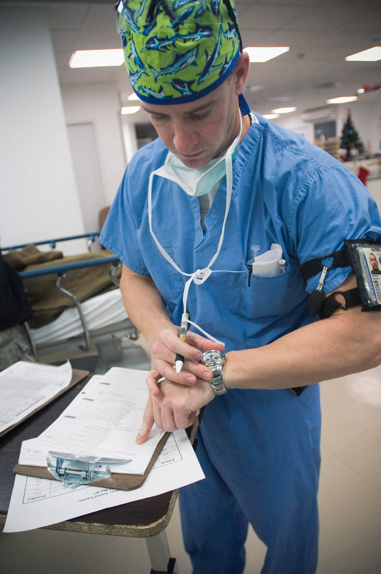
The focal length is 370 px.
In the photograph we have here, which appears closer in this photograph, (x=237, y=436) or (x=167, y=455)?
(x=167, y=455)

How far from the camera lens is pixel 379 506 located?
1.60 metres

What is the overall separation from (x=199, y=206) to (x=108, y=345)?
2.63 m

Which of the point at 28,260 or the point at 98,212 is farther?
the point at 98,212

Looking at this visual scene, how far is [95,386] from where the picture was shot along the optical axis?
0.97m

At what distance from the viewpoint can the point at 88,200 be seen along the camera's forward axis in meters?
6.41

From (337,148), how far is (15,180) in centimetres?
775

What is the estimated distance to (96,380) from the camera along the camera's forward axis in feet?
3.31

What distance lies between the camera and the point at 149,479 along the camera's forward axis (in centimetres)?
66

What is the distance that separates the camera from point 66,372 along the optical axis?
107 cm

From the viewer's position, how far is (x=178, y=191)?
0.94 metres

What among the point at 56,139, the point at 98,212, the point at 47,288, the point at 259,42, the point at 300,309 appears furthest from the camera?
the point at 98,212

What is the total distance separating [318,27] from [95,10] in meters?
2.93

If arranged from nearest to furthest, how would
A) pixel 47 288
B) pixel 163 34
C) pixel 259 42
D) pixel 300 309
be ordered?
pixel 163 34 < pixel 300 309 < pixel 47 288 < pixel 259 42

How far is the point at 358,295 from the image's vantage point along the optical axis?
0.69 meters

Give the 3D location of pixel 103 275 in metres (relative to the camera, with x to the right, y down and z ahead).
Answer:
(-0.64, -0.09, 2.71)

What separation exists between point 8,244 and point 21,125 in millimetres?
1186

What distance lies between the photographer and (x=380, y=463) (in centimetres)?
180

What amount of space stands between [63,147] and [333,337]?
379 cm

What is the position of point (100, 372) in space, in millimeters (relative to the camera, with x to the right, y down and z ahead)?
(-706, 668, 2887)

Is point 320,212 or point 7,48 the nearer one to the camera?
point 320,212

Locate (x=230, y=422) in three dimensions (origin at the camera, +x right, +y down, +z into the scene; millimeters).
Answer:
(104, 354, 963)

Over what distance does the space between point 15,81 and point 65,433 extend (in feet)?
12.6
